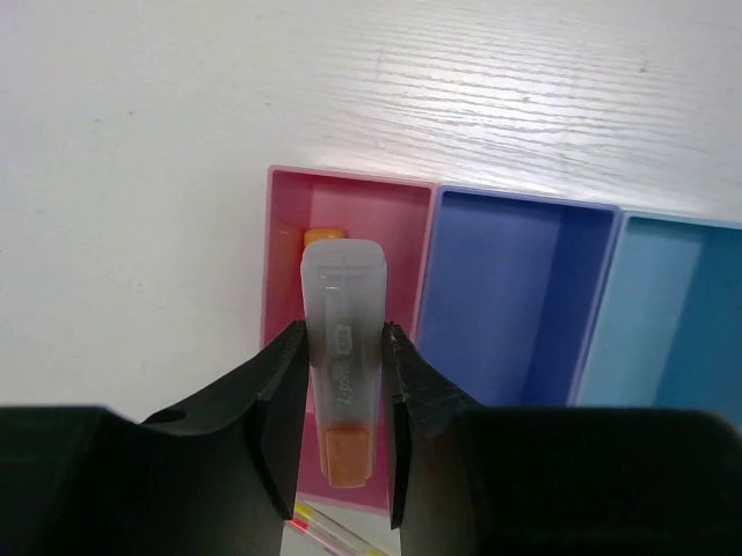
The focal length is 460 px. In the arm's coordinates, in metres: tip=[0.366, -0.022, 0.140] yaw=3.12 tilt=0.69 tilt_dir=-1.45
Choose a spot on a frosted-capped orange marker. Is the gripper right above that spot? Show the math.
Frosted-capped orange marker: pixel (344, 279)
Spot straight below the gripper: (346, 333)
Error right in the image: about 0.004 m
Error up in the image: about 0.021 m
Image right, in the arm's axes = (cos(yaw), sin(yaw)) = (cos(3.12), sin(3.12)) = (-1.000, 0.022)
Image up, in the arm's axes = (-sin(yaw), cos(yaw)) = (-0.022, -1.000)
Move = error right * image right + error up * image up = 0.004 * (-1.000, 0.022) + 0.021 * (-0.022, -1.000) = (-0.004, -0.021) m
Goal = tip + move = (0.366, -0.022) + (-0.004, -0.021) = (0.362, -0.043) m
Distance to move = sqrt((-0.004)^2 + (-0.021)^2) = 0.021 m
Lined up (within 0.02 m)? 0.021 >= 0.02, so no
